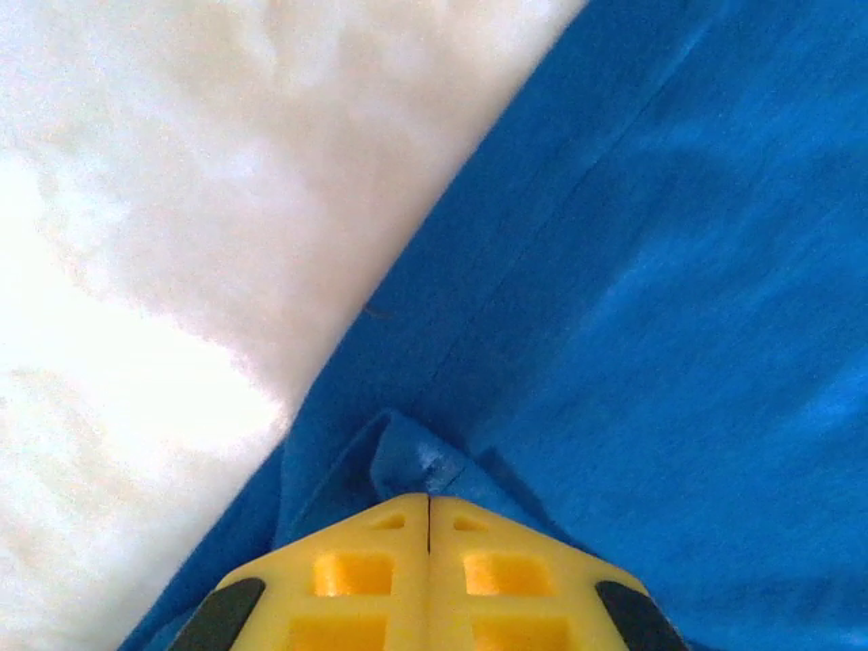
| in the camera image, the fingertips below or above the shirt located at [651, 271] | below |
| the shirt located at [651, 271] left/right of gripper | right |
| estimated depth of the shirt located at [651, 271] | 9.4 centimeters |
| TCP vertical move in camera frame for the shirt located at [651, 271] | up |
